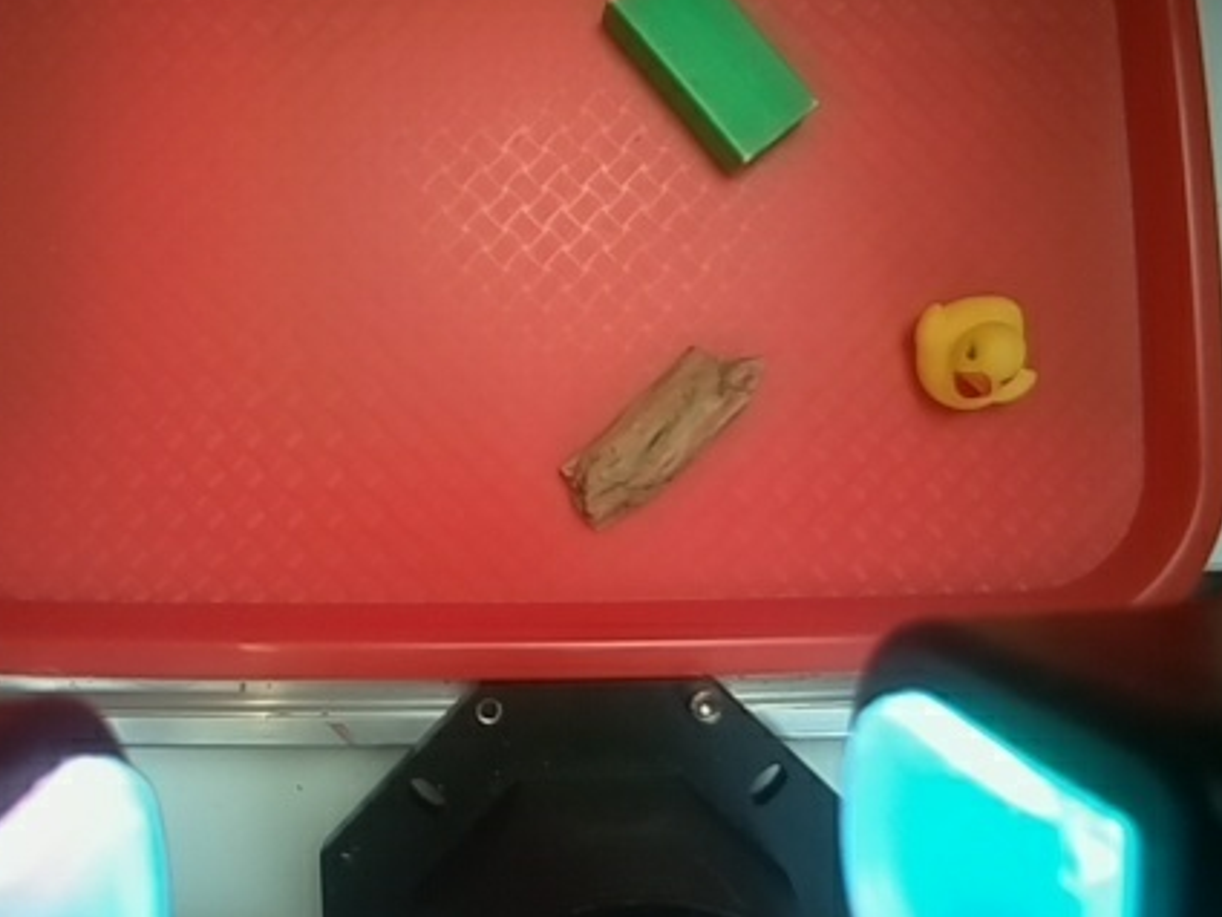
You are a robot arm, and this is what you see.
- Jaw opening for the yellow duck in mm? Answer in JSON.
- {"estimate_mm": 31}
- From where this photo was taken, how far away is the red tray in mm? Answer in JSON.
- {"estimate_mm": 272}
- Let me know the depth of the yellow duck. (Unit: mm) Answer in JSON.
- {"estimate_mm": 265}
